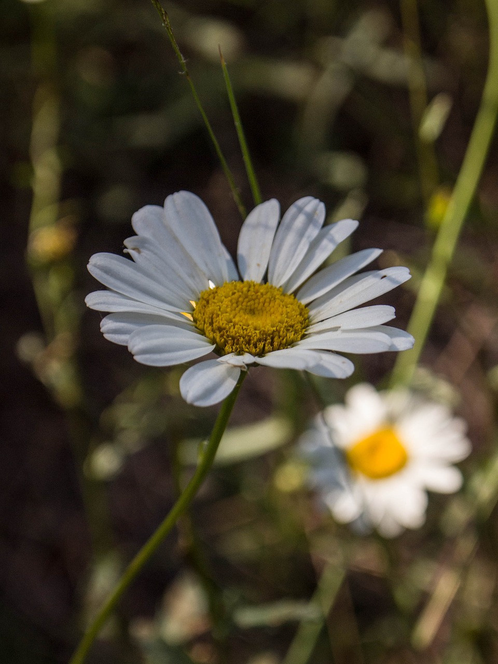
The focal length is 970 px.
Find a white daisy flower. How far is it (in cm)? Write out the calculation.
Location: (245, 300)
Endpoints: (91, 294), (393, 310)
Size in pixels = sqrt((393 - 91)^2 + (310 - 294)^2) = 302 px
Physical size: about 4.2 cm
Depth = focal length * physical size / size in pixels = 970 * 4.2 / 302 = 13.5 cm
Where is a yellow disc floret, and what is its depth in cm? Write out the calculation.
Location: (250, 317)
Endpoints: (192, 313), (307, 322)
Size in pixels = sqrt((307 - 192)^2 + (322 - 313)^2) = 115 px
Physical size: about 1.6 cm
Depth = focal length * physical size / size in pixels = 970 * 1.6 / 115 = 13.5 cm
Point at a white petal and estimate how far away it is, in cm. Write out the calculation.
Location: (127, 305)
Endpoints: (86, 296), (187, 319)
Size in pixels = sqrt((187 - 86)^2 + (319 - 296)^2) = 104 px
Physical size: about 1.3 cm
Depth = focal length * physical size / size in pixels = 970 * 1.3 / 104 = 12.1 cm
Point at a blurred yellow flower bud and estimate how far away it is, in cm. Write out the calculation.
Location: (52, 242)
Endpoints: (28, 253), (75, 231)
Size in pixels = sqrt((75 - 28)^2 + (253 - 231)^2) = 52 px
Physical size: about 1.0 cm
Depth = focal length * physical size / size in pixels = 970 * 1.0 / 52 = 18.7 cm
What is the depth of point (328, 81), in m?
0.277
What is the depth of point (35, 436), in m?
0.272
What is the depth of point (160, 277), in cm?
13.6
